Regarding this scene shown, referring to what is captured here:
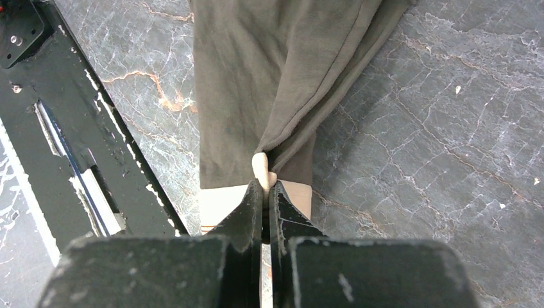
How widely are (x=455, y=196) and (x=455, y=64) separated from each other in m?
0.090

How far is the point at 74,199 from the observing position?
0.260 meters

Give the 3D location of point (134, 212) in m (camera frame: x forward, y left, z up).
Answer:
(0.244, 0.121, -0.051)

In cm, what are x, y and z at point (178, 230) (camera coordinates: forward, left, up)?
(23.1, 7.7, -6.3)

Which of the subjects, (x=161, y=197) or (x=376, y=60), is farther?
(x=161, y=197)

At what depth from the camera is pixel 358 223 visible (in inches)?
7.62

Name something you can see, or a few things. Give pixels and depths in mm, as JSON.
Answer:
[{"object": "black rail", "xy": [65, 128], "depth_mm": 277}]

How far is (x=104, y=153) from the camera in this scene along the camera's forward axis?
0.261 meters

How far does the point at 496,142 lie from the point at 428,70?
6.4 centimetres

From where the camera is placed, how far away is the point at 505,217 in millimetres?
171

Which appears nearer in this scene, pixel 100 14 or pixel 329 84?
pixel 329 84

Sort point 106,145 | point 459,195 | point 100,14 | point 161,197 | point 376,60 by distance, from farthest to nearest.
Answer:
point 100,14, point 106,145, point 161,197, point 376,60, point 459,195

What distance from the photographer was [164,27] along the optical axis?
260mm

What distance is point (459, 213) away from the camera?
0.584 feet

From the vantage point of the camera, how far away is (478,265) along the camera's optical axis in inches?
6.76

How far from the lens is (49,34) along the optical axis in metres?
0.299

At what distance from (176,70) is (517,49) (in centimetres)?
25.7

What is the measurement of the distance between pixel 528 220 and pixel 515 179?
2.5cm
